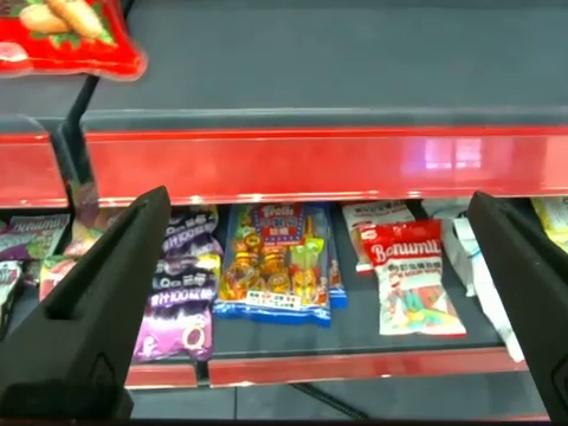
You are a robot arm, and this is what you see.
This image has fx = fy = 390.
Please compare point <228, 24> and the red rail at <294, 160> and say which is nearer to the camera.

red rail at <294, 160>

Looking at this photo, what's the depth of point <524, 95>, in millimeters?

212

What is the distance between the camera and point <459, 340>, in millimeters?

530

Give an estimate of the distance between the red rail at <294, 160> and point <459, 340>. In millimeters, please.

452

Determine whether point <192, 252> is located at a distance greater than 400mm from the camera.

yes

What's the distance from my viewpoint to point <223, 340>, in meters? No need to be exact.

0.52

